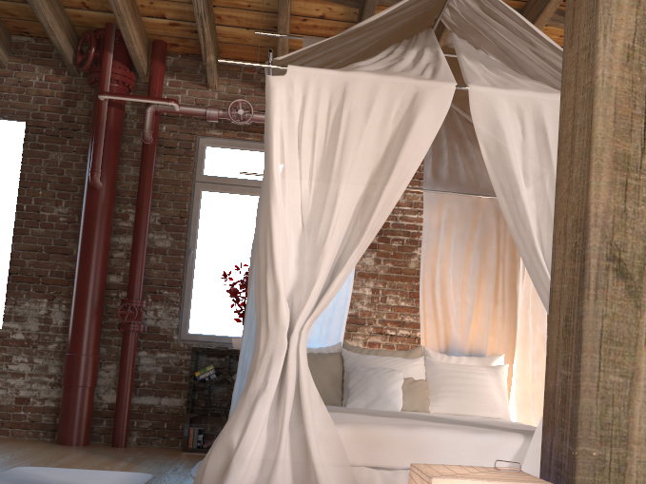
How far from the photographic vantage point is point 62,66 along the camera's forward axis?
7.43m

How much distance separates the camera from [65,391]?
675cm

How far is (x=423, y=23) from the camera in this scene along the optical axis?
14.8 ft

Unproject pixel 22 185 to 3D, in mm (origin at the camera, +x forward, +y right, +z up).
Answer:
(7255, -2510, 461)

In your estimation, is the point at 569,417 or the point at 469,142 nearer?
the point at 569,417

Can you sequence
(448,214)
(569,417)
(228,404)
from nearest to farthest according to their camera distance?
(569,417) → (448,214) → (228,404)

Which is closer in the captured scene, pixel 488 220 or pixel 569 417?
pixel 569 417

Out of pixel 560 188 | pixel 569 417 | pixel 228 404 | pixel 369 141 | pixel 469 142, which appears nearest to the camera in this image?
pixel 569 417

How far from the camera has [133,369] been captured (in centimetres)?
688

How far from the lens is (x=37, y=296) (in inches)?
281

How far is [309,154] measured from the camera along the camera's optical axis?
3.86 meters

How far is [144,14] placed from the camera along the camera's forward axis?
682 cm

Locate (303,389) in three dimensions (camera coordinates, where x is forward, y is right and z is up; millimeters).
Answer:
(3669, -84, -649)

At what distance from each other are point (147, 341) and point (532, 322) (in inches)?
131

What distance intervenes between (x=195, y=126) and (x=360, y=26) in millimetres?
3695

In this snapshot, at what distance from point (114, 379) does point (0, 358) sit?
93 cm

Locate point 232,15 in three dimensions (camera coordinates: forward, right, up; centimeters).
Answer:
(669, -70, 175)

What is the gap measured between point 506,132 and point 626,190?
178 cm

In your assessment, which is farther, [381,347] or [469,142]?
[381,347]

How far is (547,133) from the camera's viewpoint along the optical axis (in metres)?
3.88

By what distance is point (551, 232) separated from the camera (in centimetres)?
386

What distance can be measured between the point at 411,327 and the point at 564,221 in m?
5.04

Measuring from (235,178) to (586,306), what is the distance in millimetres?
5610
